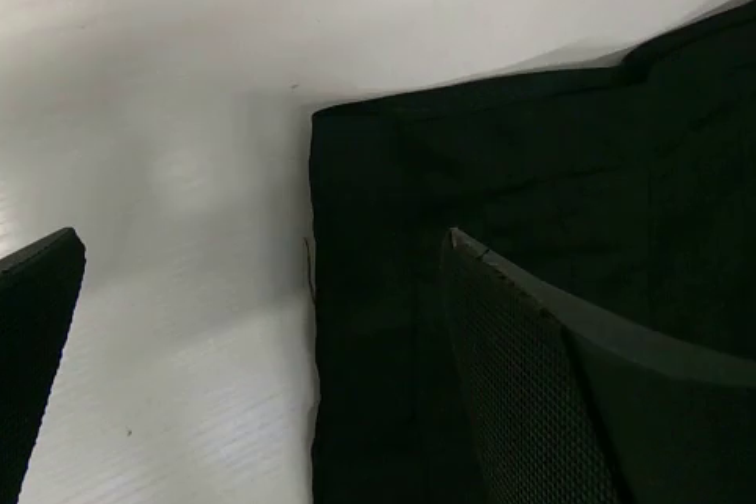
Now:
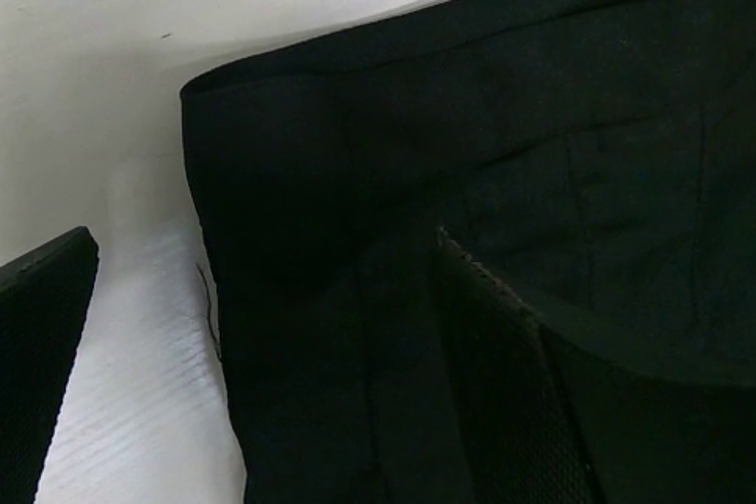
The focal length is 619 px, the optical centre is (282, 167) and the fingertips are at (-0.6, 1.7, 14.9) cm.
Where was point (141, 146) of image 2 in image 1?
[281, 151]
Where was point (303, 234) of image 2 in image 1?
[376, 225]
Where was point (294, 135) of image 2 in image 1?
[373, 157]
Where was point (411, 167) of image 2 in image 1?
[447, 190]
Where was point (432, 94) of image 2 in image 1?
[461, 142]
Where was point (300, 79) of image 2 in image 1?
[375, 123]
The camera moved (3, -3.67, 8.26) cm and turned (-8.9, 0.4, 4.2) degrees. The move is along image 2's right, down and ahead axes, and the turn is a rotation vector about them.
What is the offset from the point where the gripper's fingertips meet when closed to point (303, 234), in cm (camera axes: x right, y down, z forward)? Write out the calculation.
Same point in image 1: (376, 225)
Lens distortion: small
With the camera's turn undone = (376, 225) rotated by (8.9, -0.4, -4.2) degrees = (372, 122)
Parallax in y = 122 − 234 = -112 px
Pixels from centre = 122 − 167 = -45 px
Depth = (focal length × move down − pixels from centre × move ahead) ÷ parallax = (619 × (-3.67) − (-45) × 8.26) ÷ (-112) = (-2271.73 − (-371.7)) ÷ (-112) = -1900.03 ÷ (-112) = 17.0 cm
Right of the camera = (x − centre x) × depth ÷ focal length = (303 − 282) × 17.0 ÷ 619 = 0.6 cm
Down from the camera = (y − centre y) × depth ÷ focal length = (234 − 167) × 17.0 ÷ 619 = 1.8 cm
From the fingertips = (right, down, depth) − fingertips = (0.6, 1.8, 17.0) − (-0.6, 1.7, 14.9) = (1.2, 0.1, 2.1) cm
Between the fingers? maybe
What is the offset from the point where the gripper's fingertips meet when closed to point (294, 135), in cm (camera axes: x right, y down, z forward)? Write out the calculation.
Same point in image 1: (373, 157)
Lens distortion: small
With the camera's turn undone = (373, 157) rotated by (8.9, -0.4, -4.2) degrees = (365, 53)
Parallax in y = 53 − 135 = -82 px
Pixels from centre = 53 − 167 = -114 px
Depth = (focal length × move down − pixels from centre × move ahead) ÷ parallax = (619 × (-3.67) − (-114) × 8.26) ÷ (-82) = (-2271.73 − (-941.64)) ÷ (-82) = -1330.09 ÷ (-82) = 16.2 cm
Right of the camera = (x − centre x) × depth ÷ focal length = (294 − 282) × 16.2 ÷ 619 = 0.3 cm
Down from the camera = (y − centre y) × depth ÷ focal length = (135 − 167) × 16.2 ÷ 619 = -0.8 cm
From the fingertips = (right, down, depth) − fingertips = (0.3, -0.8, 16.2) − (-0.6, 1.7, 14.9) = (0.9, -2.5, 1.3) cm
Between the fingers? no
